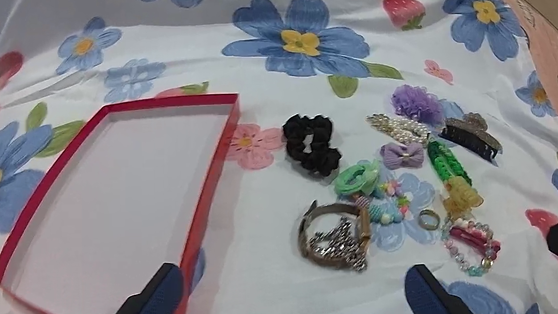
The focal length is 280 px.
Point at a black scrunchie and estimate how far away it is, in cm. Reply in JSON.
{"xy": [323, 160], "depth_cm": 26.5}
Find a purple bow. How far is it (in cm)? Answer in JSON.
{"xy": [397, 156], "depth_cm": 28.7}
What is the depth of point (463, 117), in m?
0.346
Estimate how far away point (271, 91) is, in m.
0.364
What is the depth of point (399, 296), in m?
0.182
